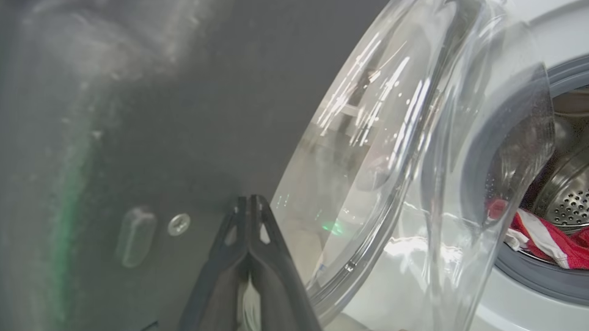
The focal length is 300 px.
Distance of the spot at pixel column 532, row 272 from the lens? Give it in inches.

17.6 inches from the camera.

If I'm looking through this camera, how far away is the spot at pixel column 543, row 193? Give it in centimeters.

About 64.2 centimeters.

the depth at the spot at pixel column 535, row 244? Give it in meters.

0.491 meters or so.

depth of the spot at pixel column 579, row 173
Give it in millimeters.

It's roughly 607 millimeters from the lens.

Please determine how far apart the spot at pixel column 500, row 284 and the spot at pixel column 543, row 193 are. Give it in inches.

About 11.2 inches apart.

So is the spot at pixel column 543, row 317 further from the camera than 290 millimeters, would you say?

yes

